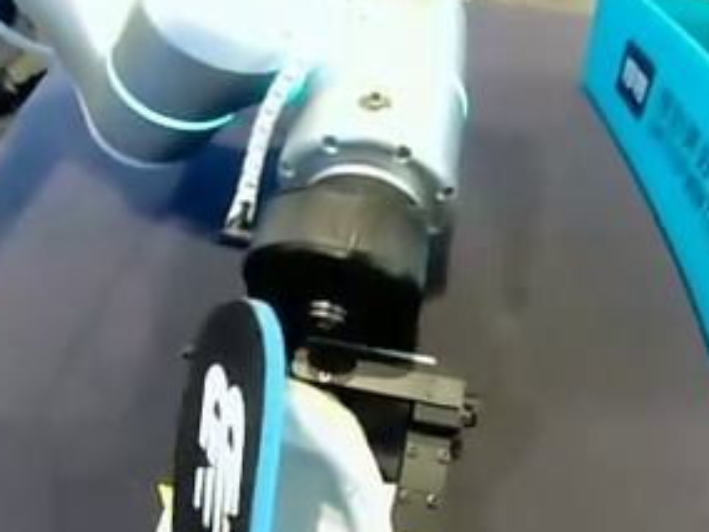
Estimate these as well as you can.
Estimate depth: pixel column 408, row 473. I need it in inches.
approximately 8.2 in
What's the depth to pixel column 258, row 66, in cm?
approximately 27.2 cm
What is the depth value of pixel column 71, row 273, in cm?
approximately 35.7 cm
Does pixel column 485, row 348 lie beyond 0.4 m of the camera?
no
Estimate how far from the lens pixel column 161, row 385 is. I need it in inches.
approximately 11.4 in
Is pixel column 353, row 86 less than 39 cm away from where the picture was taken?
yes
